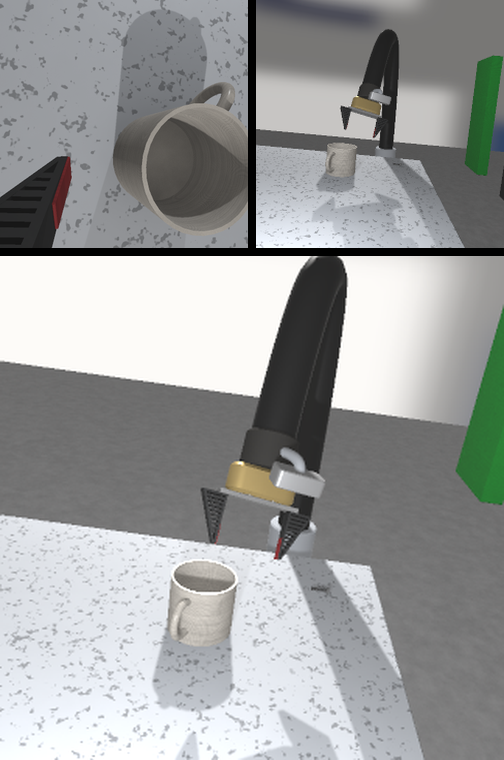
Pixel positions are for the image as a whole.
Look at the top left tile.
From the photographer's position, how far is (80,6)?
226mm

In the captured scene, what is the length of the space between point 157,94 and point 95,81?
0.07m

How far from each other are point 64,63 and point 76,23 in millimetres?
43

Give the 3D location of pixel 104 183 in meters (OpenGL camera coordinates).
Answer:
(-0.019, -0.058, -0.221)

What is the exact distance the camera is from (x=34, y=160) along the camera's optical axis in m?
0.20

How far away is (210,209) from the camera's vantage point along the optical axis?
18.5 cm

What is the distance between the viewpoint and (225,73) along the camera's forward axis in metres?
0.27

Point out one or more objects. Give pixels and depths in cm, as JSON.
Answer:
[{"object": "mug", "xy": [190, 163], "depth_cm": 24.3}]

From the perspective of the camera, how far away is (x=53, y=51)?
216 millimetres

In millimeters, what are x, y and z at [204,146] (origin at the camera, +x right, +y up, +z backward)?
(77, -21, -224)

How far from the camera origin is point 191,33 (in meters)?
0.26

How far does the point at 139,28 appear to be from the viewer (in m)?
0.24

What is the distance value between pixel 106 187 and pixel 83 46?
14.0cm

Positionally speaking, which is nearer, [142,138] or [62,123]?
[142,138]

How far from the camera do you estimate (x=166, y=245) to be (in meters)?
0.23

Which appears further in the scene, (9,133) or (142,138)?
(9,133)
